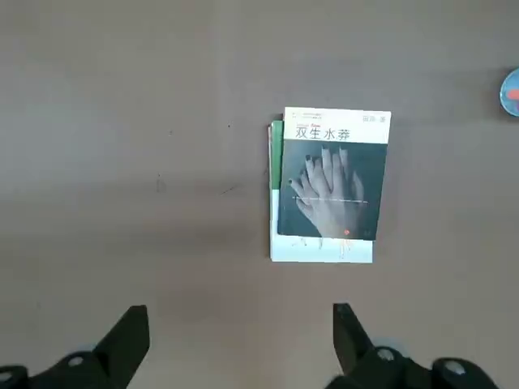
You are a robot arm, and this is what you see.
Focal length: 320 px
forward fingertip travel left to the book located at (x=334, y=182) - 0.363 m
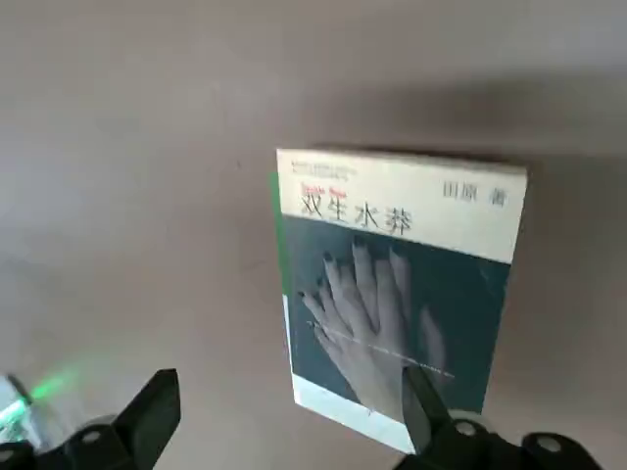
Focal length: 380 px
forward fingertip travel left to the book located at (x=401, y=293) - 0.109 m
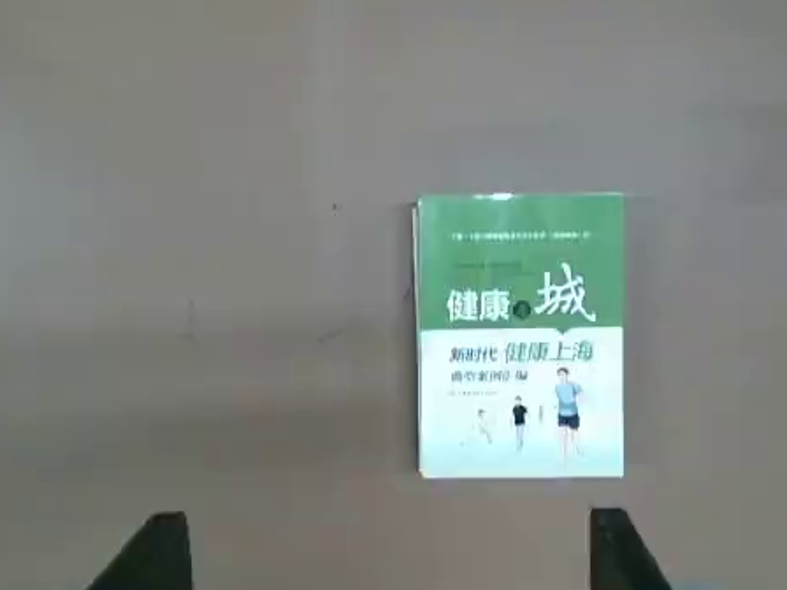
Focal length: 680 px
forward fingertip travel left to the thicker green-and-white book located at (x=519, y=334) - 0.419 m
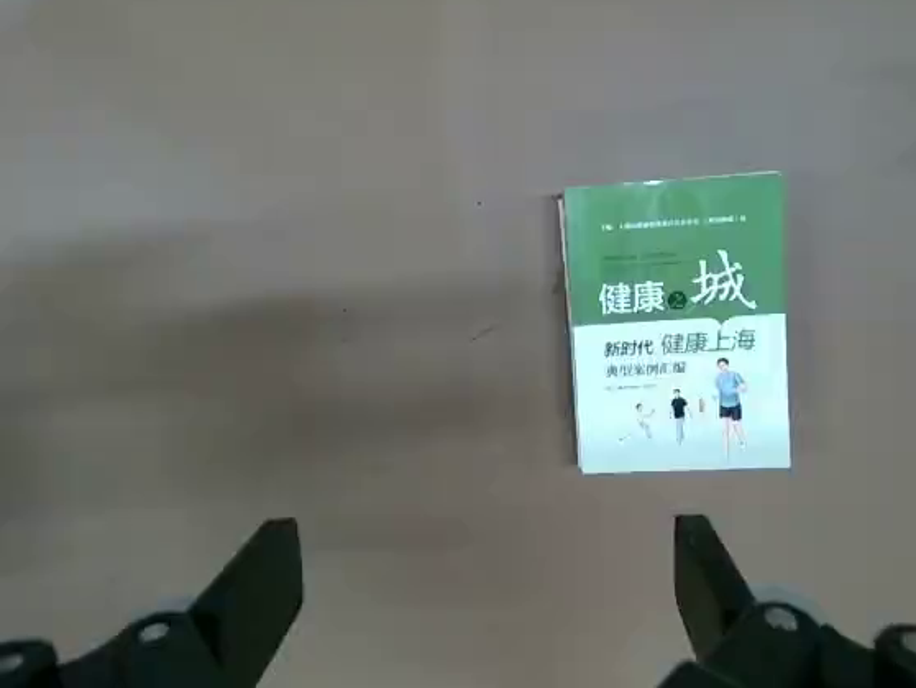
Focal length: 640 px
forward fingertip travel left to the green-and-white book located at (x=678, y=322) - 0.365 m
